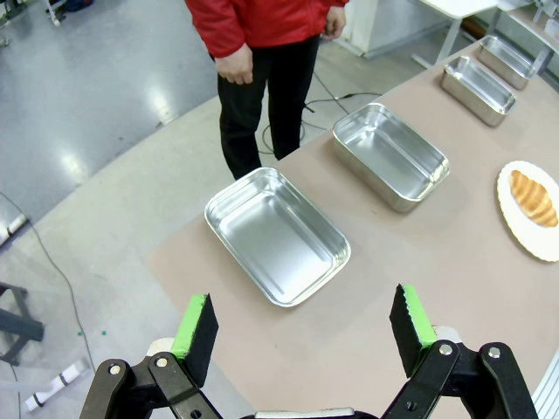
[request] Pick the farther one: the spot at (198, 92) or the spot at (120, 322).
[reply] spot at (198, 92)
[request] Depth of the spot at (34, 228) from the viewer (m)? Roughly is fine.
[reply] 1.4
[request] What distance separates the spot at (120, 322) from the spot at (34, 228) (m)? Roughly is fine.
[reply] 0.8
[request] The spot at (220, 322): more than 0.16 meters from the lens or not?
[reply] Yes.
[request] Estimate the distance from the camera to the spot at (129, 210). (in m) Roughly is fine.
[reply] 1.5
[request] Of the spot at (222, 133) and the spot at (413, 333), which has the smaller depth?
[reply] spot at (413, 333)
[request] The spot at (129, 210) from the spot at (220, 322), distance (m)? Roughly is fine.
[reply] 1.3
